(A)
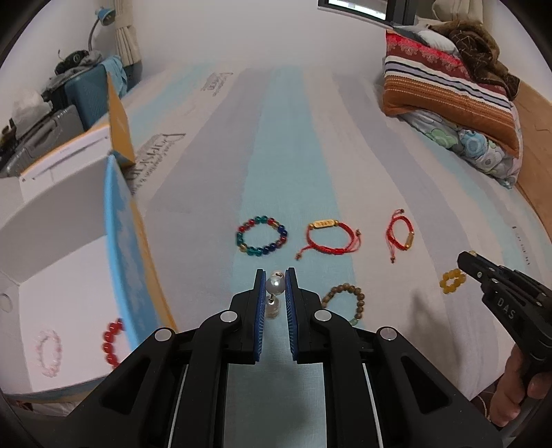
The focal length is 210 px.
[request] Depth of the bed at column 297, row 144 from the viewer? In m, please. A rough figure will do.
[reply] Roughly 0.44 metres.
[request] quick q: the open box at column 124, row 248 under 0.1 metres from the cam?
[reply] nope
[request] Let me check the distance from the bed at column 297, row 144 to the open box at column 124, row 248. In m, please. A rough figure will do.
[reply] Straight line: 0.40 metres.
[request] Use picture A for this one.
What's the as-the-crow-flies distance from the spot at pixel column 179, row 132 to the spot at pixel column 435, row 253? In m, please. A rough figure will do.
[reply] Around 0.61 metres, point to point.
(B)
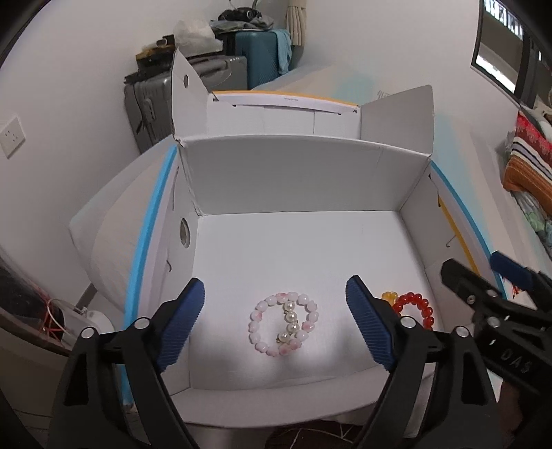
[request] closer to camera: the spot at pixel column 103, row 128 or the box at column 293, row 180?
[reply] That's the box at column 293, row 180.
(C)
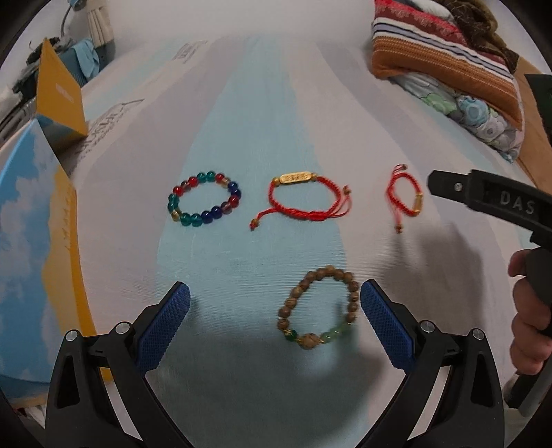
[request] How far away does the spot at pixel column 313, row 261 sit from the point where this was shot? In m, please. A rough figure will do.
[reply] The camera is 0.16 metres from the spot at pixel column 313, row 261.
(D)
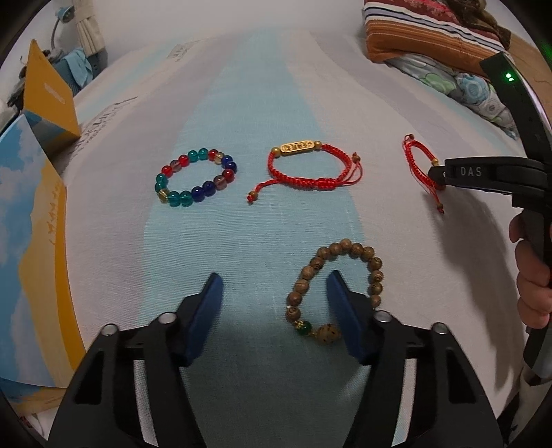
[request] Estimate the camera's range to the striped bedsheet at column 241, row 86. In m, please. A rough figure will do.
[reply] About 0.28 metres.
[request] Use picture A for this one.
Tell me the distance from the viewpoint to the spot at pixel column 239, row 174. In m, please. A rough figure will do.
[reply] Looks like 0.36 metres.
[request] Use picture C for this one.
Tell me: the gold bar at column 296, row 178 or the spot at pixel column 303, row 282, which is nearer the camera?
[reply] The spot at pixel column 303, row 282 is in front.
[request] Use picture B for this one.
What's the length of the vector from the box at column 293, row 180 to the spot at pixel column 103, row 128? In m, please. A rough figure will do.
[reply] Best guess: 0.72 metres.
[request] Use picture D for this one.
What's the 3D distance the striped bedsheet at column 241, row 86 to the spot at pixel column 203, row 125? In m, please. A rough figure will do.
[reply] Roughly 0.14 metres in a straight line.
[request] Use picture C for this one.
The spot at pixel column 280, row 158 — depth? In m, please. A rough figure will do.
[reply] Close to 0.22 metres.
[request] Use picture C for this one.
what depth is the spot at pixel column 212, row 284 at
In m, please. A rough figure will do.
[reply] 0.14 metres.
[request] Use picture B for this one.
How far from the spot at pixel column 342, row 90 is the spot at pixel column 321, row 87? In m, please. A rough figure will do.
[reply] About 0.10 metres apart.
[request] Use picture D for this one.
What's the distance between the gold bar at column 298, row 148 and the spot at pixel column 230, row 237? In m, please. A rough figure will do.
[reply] Roughly 0.09 metres.
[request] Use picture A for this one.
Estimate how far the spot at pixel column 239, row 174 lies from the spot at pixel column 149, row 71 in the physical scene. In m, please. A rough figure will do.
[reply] About 1.11 metres, straight-line.
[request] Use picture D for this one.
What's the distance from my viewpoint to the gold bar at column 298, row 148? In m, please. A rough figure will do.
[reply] Its depth is about 0.17 metres.
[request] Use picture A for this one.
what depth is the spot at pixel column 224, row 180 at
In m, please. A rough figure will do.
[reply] Approximately 0.34 metres.
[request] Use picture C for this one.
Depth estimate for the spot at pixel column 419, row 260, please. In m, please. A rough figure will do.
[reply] About 0.16 metres.
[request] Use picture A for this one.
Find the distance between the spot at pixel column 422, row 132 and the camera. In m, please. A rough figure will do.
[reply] Roughly 0.65 metres.
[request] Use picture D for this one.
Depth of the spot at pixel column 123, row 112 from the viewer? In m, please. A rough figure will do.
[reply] 0.27 metres, roughly.
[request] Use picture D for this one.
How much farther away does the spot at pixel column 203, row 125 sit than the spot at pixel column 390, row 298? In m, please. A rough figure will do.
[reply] The gap is 0.10 metres.
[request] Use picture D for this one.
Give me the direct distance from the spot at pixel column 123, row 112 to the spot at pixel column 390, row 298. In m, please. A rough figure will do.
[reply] The distance is about 0.45 metres.
